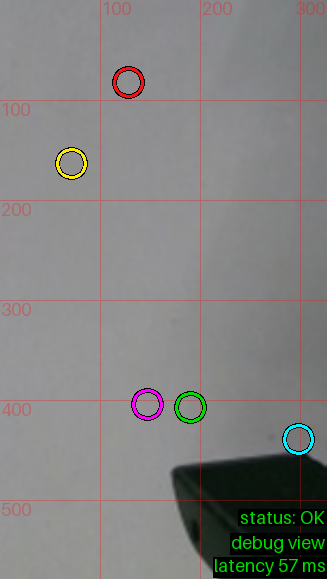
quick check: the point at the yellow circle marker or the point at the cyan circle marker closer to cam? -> The point at the cyan circle marker
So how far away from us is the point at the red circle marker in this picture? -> 16.0 centimetres
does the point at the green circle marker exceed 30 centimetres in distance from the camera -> No
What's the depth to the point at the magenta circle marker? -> 14.7 centimetres
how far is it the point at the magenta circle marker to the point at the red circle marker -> 8.7 centimetres
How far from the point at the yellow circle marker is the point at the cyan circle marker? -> 10.0 centimetres
